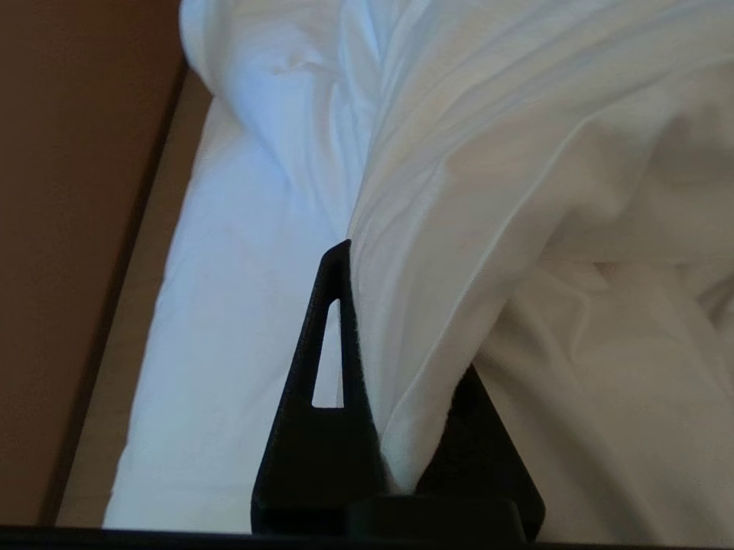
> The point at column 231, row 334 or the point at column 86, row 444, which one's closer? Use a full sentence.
From the camera's viewpoint, the closer of the point at column 86, row 444 and the point at column 231, row 334 is the point at column 231, row 334.
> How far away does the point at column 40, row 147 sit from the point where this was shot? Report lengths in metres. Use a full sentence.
From the look of it, the point at column 40, row 147 is 1.268 m from the camera.
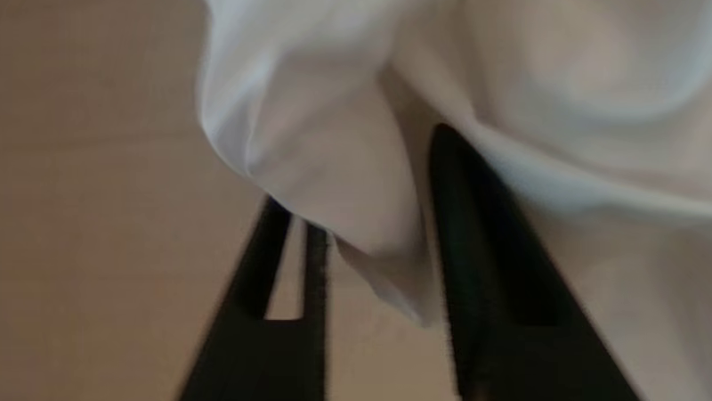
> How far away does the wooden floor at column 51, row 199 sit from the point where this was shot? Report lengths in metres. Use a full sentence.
From the look of it, the wooden floor at column 51, row 199 is 0.838 m from the camera.
